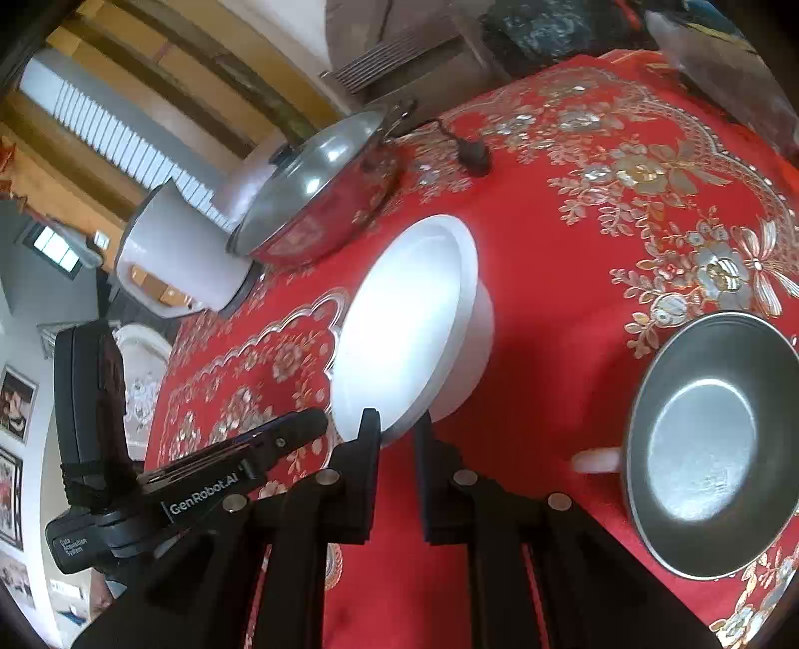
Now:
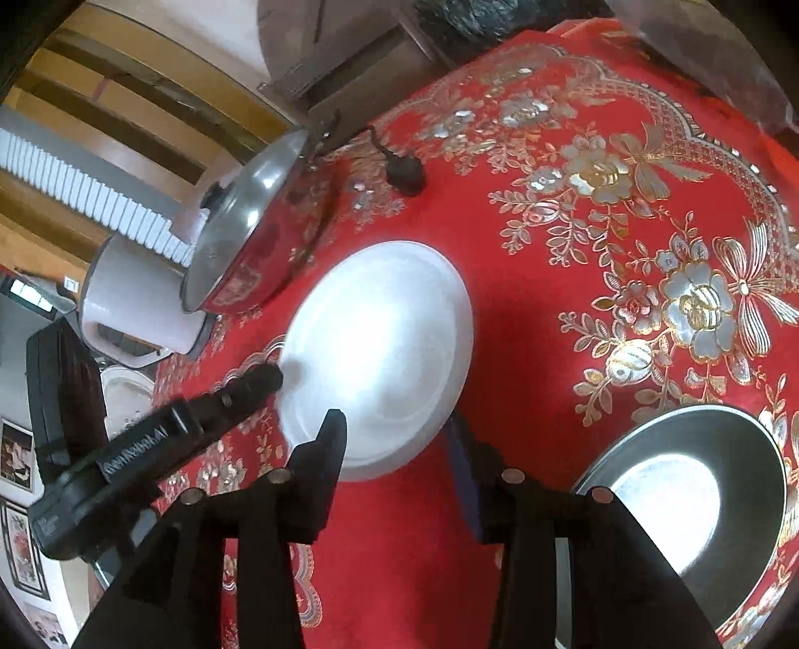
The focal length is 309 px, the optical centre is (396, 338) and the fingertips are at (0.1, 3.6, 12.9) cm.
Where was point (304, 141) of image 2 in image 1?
[381, 119]
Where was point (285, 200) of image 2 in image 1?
[359, 167]
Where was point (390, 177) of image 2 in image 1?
[461, 158]
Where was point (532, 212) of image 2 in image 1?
[585, 195]
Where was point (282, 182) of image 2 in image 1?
[353, 153]
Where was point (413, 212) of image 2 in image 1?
[478, 191]
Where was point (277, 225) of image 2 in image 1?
[345, 188]
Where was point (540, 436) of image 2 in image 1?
[597, 367]
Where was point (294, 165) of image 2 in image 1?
[370, 138]
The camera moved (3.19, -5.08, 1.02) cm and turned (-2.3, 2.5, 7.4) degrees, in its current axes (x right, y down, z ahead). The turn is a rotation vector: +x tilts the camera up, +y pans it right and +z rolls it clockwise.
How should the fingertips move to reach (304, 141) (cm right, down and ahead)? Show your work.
Same point in image 1: (381, 119)
Lens distortion: too large to triangulate
Depth ≈ 24.1 cm
Right of the camera ≈ -8.7 cm
Down from the camera ≈ -18.8 cm
From the fingertips = (right, down, depth) - fingertips = (-8.7, -18.8, 24.1) - (0.1, 3.6, 12.9) = (-8.8, -22.4, 11.2) cm
Between the fingers? no
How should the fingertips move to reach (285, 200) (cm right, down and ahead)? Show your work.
Same point in image 1: (359, 167)
Lens distortion: too large to triangulate
Depth ≈ 24.0 cm
Right of the camera ≈ -9.7 cm
Down from the camera ≈ -12.2 cm
From the fingertips = (right, down, depth) - fingertips = (-9.7, -12.2, 24.0) - (0.1, 3.6, 12.9) = (-9.8, -15.8, 11.1) cm
Between the fingers? no
